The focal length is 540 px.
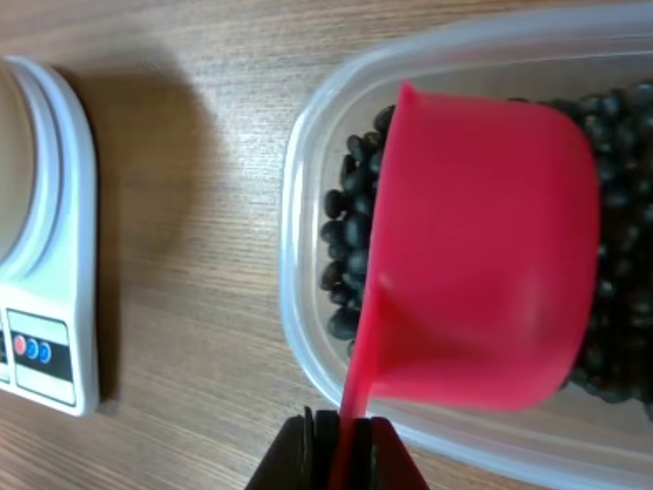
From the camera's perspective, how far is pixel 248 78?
0.898 ft

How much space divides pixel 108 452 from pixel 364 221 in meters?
0.268

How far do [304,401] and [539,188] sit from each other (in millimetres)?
177

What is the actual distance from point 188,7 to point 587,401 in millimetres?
268

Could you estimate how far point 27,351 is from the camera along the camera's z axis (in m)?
0.351

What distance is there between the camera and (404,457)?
0.076 metres

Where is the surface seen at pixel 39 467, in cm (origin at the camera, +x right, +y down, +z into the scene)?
(-20.4, 15.9, 38.5)

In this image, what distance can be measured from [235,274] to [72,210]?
0.111m

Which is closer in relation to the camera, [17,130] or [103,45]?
[17,130]

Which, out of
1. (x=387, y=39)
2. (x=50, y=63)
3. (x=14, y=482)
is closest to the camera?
(x=387, y=39)

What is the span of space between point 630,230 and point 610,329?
31 mm

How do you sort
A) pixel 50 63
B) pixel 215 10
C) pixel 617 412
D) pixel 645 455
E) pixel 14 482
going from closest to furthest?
1. pixel 645 455
2. pixel 617 412
3. pixel 215 10
4. pixel 50 63
5. pixel 14 482

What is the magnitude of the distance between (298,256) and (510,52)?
88 mm

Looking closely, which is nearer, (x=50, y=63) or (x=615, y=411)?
(x=615, y=411)

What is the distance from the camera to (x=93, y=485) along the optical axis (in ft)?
1.159

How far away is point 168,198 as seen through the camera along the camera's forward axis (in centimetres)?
30.6

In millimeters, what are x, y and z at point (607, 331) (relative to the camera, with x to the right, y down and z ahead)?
(86, 27, 162)

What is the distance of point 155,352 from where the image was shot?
1.040ft

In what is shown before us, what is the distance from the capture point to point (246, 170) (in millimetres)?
277

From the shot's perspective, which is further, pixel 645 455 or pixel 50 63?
pixel 50 63

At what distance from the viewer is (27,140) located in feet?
0.964

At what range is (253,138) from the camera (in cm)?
27.3

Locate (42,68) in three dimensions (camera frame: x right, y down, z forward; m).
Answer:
(-0.171, -0.106, 0.327)
